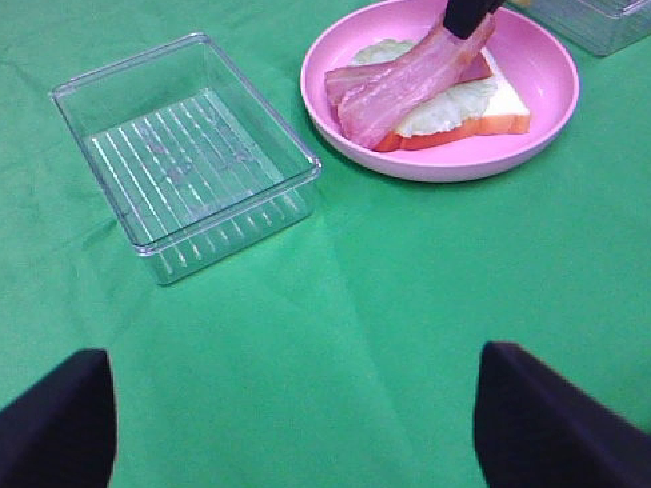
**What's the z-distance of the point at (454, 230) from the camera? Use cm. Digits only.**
45.7

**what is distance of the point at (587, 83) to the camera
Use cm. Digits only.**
54.9

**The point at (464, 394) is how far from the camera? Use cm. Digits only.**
38.3

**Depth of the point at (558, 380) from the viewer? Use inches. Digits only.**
4.1

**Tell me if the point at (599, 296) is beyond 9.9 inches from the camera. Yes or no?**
yes

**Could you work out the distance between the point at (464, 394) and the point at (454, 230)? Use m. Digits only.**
0.121

